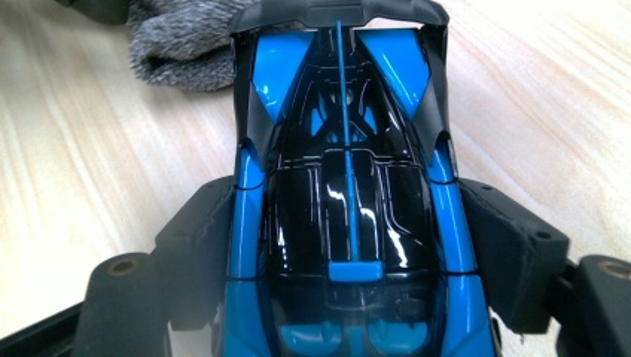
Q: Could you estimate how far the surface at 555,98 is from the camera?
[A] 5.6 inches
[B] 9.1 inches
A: [A] 5.6 inches
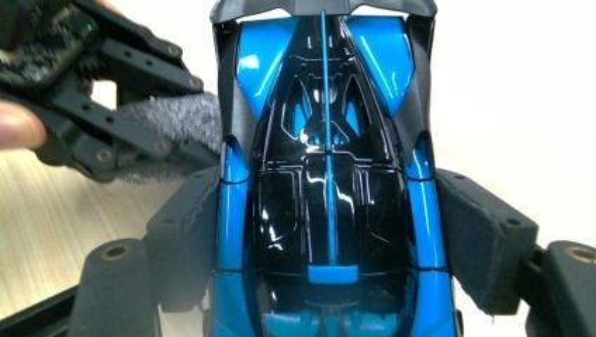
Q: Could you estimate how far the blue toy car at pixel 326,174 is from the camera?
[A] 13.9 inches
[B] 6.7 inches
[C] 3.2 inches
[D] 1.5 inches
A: [C] 3.2 inches
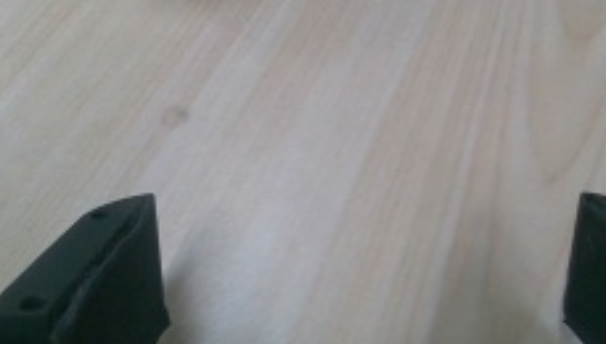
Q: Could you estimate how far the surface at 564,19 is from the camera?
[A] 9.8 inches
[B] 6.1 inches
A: [B] 6.1 inches
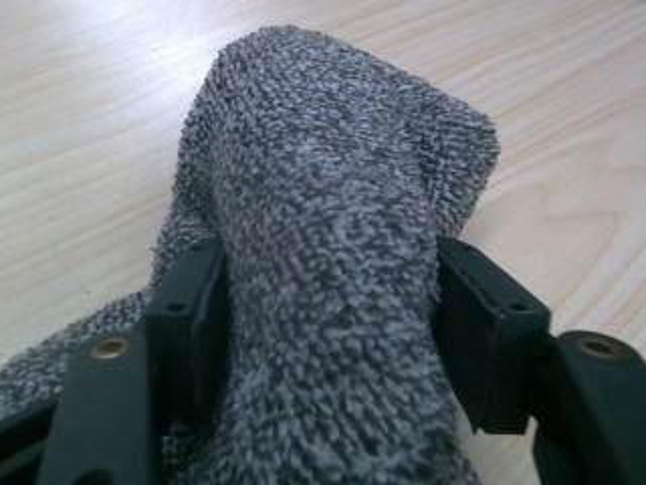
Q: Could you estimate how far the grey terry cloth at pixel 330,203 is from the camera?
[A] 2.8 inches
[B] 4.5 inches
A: [A] 2.8 inches
